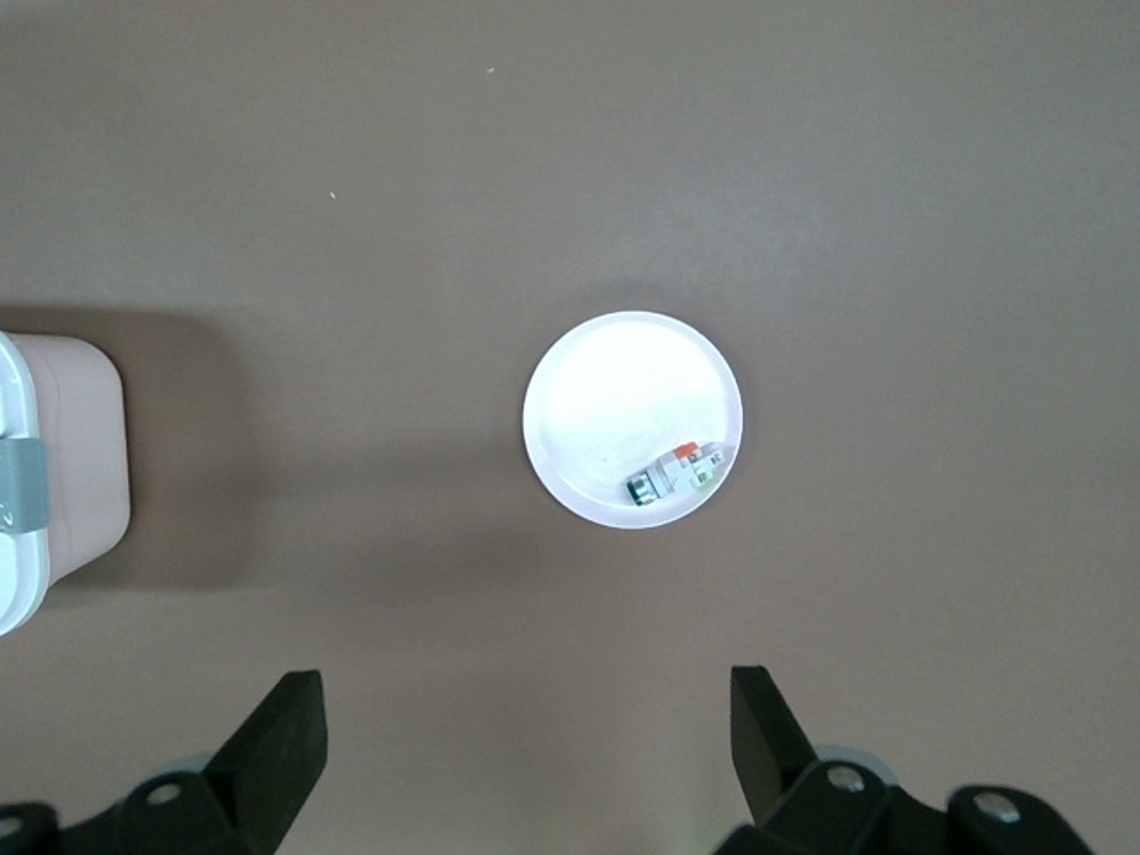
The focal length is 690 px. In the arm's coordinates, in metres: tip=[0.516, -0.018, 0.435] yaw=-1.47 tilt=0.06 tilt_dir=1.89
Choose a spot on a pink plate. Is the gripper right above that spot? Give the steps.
Pink plate: at (588, 430)
Where the gripper would land: (587, 436)
Error right in the image ≈ 0.001 m
Error up in the image ≈ 0.005 m
Image right, in the arm's axes = (cos(yaw), sin(yaw)) = (cos(-1.47), sin(-1.47)) = (0.101, -0.995)
Image up, in the arm's axes = (-sin(yaw), cos(yaw)) = (0.995, 0.101)
Move = error right * image right + error up * image up = 0.001 * (0.101, -0.995) + 0.005 * (0.995, 0.101) = (0.005, 0.000) m
New position = tip + move = (0.516, -0.018) + (0.005, 0.000) = (0.521, -0.018) m
Length of the move = sqrt(0.005^2 + 0.000^2) = 0.005 m
Lined up (within 0.02 m)? 0.005 < 0.02, so yes
